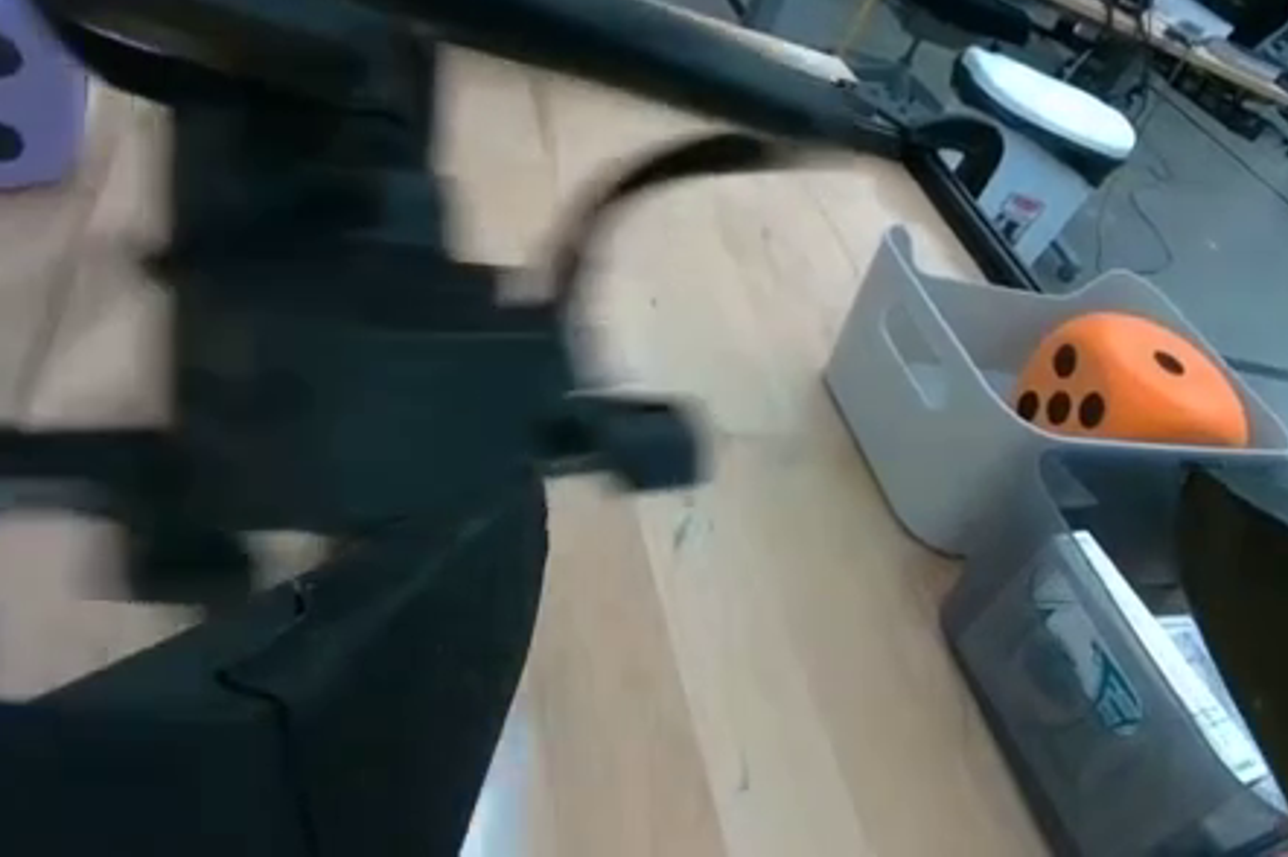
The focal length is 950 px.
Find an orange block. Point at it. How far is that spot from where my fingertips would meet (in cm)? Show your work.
Where the fingertips would meet: pixel (856, 497), depth ≈ 10.9 cm
Orange block: pixel (1120, 380), depth ≈ 42.3 cm
Ahead = object depth − fingertip depth = 42.3 − 10.9 = 31.4 cm
Right of the fingertips ≈ 14.9 cm
Down from the fingertips ≈ 0.1 cm
Total distance = √(ahead² + right² + down²) = √(31.4² + 14.9² + 0.1²) = 34.8 cm
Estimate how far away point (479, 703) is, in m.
0.087
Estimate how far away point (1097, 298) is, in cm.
51.5
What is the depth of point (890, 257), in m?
0.419
